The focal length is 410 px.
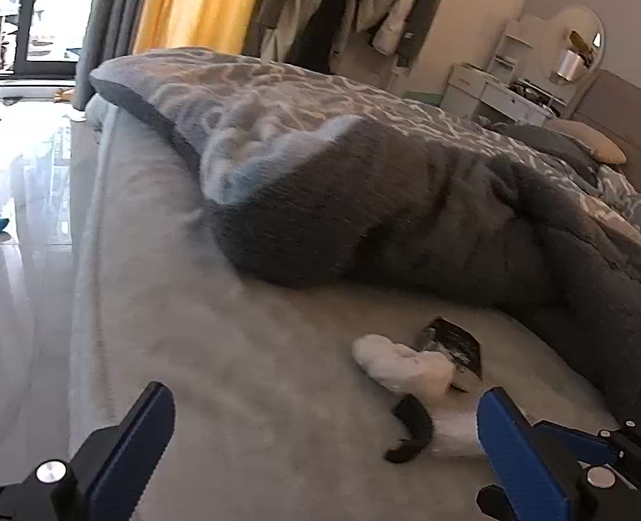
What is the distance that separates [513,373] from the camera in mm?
366

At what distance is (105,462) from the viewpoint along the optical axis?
7.3 cm

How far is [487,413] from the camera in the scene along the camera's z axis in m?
0.104

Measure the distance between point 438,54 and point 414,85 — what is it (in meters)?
0.253

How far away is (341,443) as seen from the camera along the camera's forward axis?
0.749 feet

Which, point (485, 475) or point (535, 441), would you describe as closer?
point (535, 441)

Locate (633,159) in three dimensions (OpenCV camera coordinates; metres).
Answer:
(1.418, -0.474, 1.424)

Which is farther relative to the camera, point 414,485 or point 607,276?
point 607,276

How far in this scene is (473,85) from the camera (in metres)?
2.147

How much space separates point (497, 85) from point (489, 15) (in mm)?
545

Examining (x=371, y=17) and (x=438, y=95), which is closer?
(x=371, y=17)

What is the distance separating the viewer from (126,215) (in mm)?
364

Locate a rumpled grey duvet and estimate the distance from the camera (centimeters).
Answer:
(460, 207), 37.2 centimeters

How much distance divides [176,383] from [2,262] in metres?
0.864

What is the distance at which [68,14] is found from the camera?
1507mm

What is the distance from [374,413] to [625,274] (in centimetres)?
36.2

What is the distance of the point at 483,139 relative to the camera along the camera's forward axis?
1.189 meters

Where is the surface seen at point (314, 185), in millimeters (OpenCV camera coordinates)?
(-4, -53, 286)
